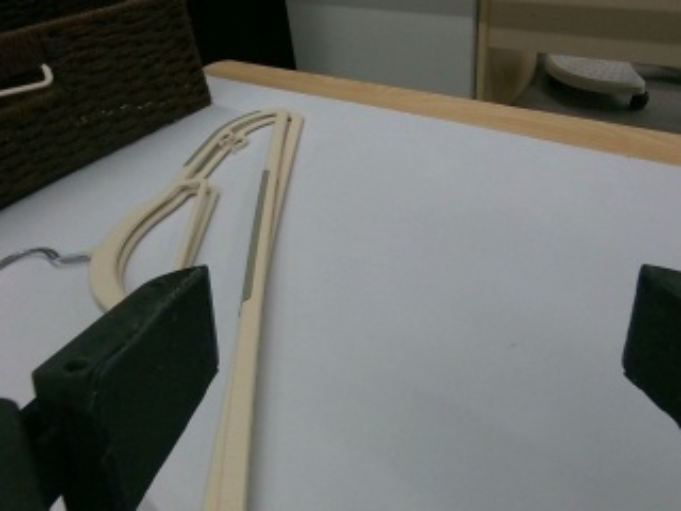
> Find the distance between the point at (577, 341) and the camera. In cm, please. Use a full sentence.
The depth of the point at (577, 341) is 23.4 centimeters.
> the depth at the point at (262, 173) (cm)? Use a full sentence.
The estimated depth of the point at (262, 173) from the camera is 40.8 centimeters.
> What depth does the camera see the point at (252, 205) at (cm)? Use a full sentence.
Relative to the camera, the point at (252, 205) sits at a depth of 37.5 centimeters.
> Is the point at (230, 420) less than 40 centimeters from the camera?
Yes
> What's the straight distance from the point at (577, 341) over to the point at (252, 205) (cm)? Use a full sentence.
The segment joining the point at (577, 341) and the point at (252, 205) has a length of 25.5 centimeters.
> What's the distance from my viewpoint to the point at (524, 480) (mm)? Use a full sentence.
Seen from the camera, the point at (524, 480) lies at a depth of 188 millimeters.
